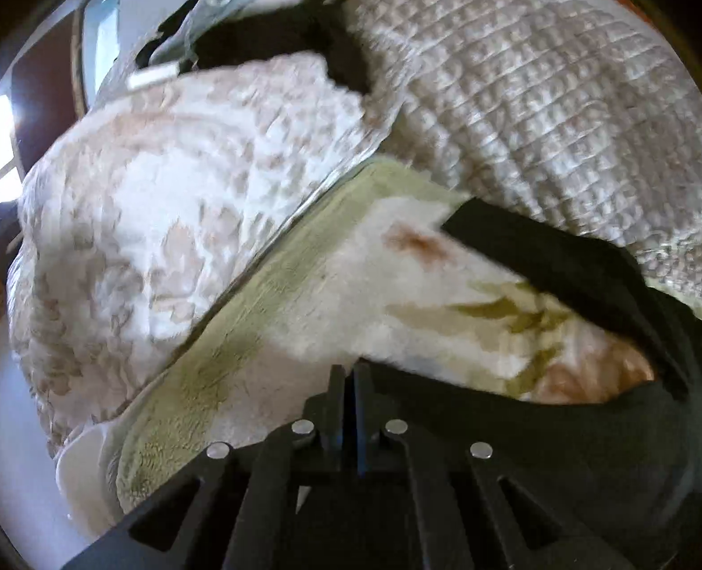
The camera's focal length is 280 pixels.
Input: What's the depth of the spot at (290,91) in this frame?
Output: 0.212 m
Input: fuzzy floral blanket visible? (yes/no)
Output: Yes
Input: Given the spot at (287,187) and the spot at (403,321), return the one closer to the camera.
Output: The spot at (403,321)
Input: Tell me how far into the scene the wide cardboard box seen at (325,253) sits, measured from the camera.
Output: Can't see any wide cardboard box
